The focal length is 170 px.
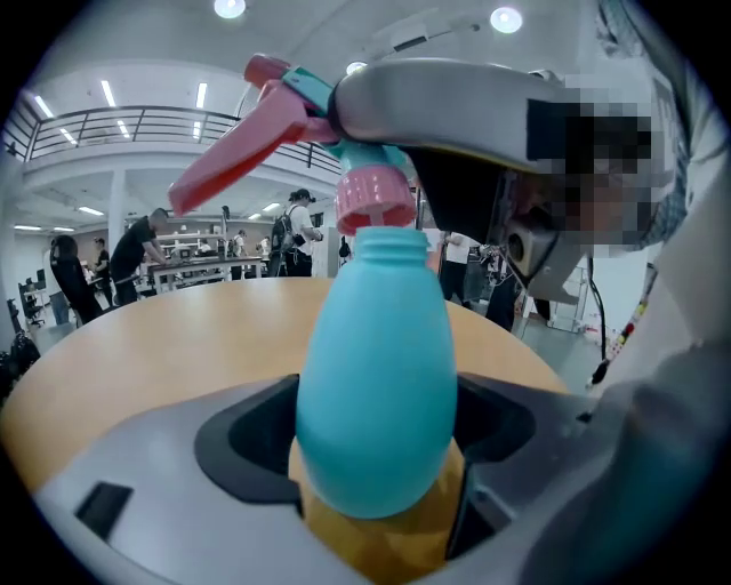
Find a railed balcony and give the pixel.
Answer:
(115, 120)

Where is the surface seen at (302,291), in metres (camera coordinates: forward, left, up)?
(0.494, 0.196, -0.001)

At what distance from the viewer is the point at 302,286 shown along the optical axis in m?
0.56

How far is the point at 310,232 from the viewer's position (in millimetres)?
1645

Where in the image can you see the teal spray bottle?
(376, 367)

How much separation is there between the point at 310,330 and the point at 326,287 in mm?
316

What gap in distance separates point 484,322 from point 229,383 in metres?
0.43

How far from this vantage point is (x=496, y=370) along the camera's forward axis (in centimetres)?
17.6

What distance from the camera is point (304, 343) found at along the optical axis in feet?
0.76

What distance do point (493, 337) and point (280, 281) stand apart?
680 millimetres

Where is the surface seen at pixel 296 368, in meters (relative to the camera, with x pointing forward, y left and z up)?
(0.177, 0.081, -0.087)

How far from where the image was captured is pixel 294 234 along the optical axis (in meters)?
1.65

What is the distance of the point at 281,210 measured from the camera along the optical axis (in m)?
4.28

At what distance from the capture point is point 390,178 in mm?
66

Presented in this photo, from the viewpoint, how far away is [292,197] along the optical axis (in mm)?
1670
